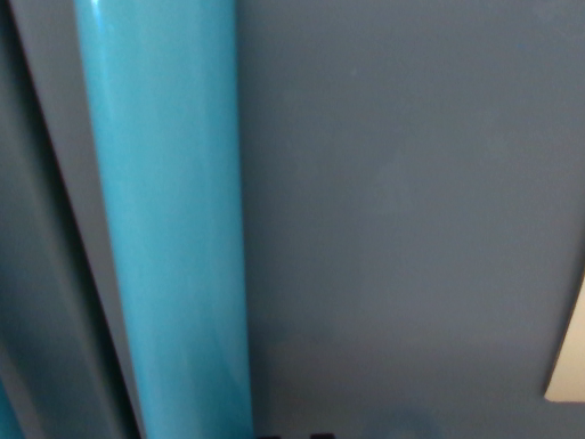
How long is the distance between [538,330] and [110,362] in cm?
9.7

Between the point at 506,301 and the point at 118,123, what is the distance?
0.093 meters

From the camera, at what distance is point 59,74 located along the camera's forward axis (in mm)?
123

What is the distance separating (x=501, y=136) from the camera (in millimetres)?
134

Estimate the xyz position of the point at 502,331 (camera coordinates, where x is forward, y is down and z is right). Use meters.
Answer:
(0.158, 0.025, 0.048)

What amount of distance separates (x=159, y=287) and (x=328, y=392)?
63 millimetres

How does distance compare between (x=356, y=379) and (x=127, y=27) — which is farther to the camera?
(x=356, y=379)

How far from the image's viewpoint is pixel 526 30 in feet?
0.409

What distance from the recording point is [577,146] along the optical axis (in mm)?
136

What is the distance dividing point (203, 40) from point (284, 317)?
6.8 centimetres

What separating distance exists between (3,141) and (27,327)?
0.141 ft

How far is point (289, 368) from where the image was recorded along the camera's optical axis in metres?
0.161

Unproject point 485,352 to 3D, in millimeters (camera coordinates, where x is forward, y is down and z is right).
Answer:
(162, 31, 45)

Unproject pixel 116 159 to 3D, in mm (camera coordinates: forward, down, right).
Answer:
(113, -10, -28)

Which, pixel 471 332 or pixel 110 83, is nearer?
pixel 110 83

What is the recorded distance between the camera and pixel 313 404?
16.8 cm

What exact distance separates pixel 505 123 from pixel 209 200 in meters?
0.058

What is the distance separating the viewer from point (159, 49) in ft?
0.348

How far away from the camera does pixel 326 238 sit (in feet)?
0.472

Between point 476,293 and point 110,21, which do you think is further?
point 476,293

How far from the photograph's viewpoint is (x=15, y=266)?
0.467 ft
